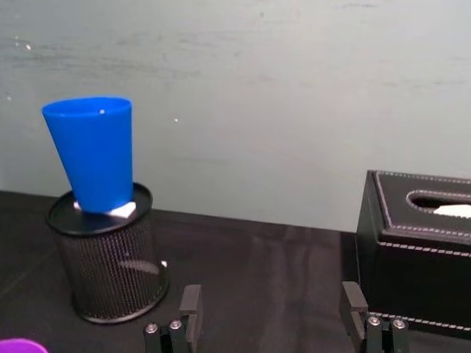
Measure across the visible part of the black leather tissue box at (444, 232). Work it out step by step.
Physical size ≈ 15.0 cm
Endpoints: (435, 331), (450, 178)
Size in pixels = √((450 − 435)² + (331 − 178)²) = 154 px
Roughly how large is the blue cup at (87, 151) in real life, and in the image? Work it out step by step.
Physical size ≈ 9.3 cm
Endpoints: (86, 98), (90, 211)
Size in pixels = √((90 − 86)² + (211 − 98)²) = 113 px
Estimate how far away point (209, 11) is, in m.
0.627
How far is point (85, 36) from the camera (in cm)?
68.8
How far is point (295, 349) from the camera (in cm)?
27.1
